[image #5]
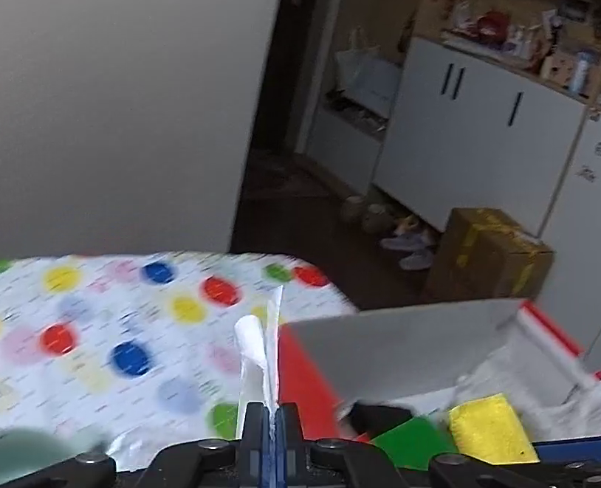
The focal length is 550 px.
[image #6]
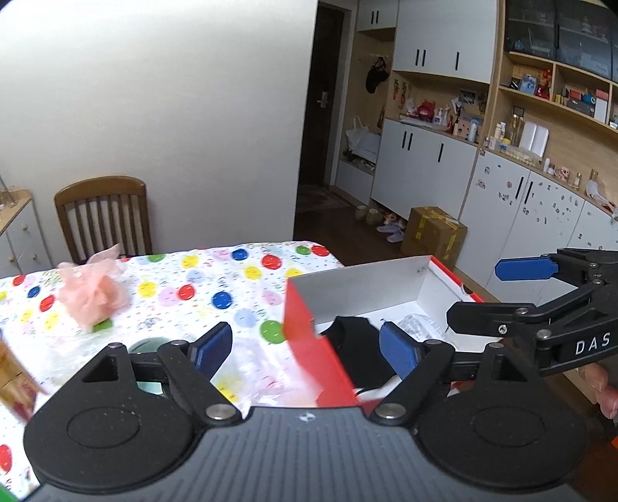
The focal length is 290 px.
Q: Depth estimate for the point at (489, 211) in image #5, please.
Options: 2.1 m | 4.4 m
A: 2.1 m
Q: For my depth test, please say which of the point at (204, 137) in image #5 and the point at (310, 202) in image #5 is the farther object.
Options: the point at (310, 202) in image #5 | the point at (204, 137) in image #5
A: the point at (310, 202) in image #5
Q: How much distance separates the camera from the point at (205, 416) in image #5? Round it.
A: 0.4 m
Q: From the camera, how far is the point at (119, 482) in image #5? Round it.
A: 0.1 m
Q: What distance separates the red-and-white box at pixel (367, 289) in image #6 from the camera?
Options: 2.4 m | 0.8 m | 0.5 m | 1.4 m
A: 0.5 m
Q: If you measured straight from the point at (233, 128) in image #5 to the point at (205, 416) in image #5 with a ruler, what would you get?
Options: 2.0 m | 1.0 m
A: 1.0 m
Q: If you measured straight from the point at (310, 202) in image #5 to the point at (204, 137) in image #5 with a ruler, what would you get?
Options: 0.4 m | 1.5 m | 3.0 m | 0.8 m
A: 1.5 m
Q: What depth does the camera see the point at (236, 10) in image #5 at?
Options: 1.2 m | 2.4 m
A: 1.2 m
